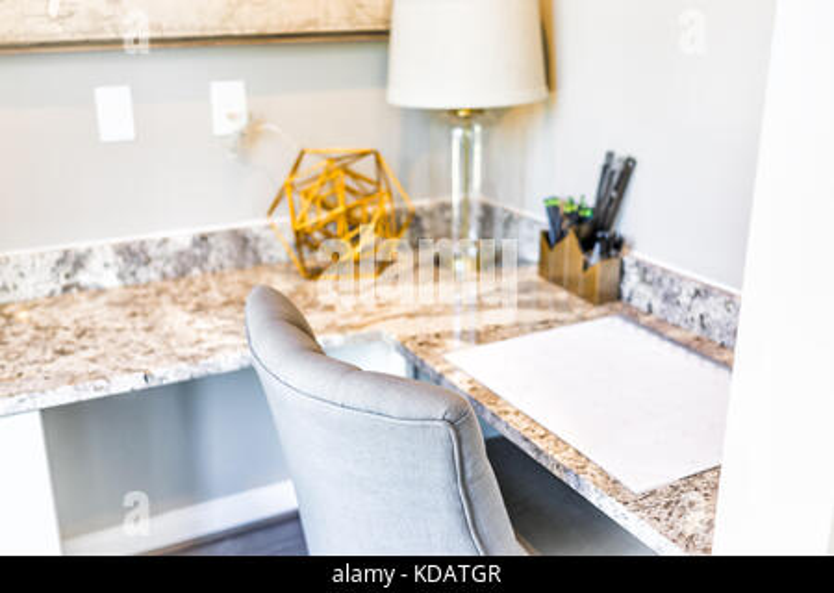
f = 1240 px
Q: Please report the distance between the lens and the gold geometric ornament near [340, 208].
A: It's about 219.6 centimetres away.
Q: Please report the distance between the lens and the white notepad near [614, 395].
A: It's about 180.6 centimetres away.
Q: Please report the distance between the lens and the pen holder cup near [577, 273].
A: It's about 215.6 centimetres away.
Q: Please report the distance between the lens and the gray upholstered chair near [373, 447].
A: It's about 144.2 centimetres away.
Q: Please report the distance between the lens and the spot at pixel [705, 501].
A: It's about 156.0 centimetres away.
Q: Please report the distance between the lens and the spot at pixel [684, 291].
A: It's about 200.1 centimetres away.
